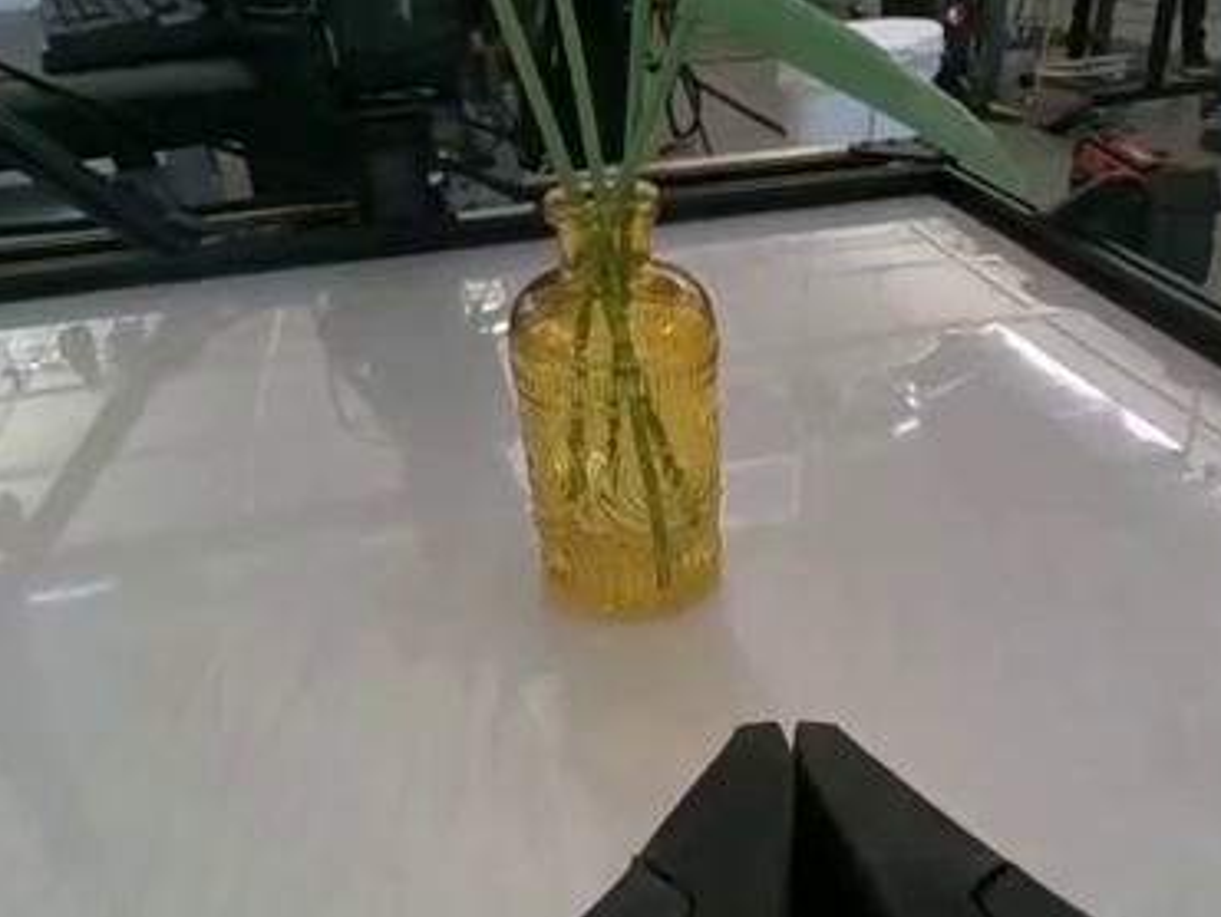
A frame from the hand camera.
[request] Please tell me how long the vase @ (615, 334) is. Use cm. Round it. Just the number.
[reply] 12
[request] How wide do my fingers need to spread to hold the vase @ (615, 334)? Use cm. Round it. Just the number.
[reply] 6
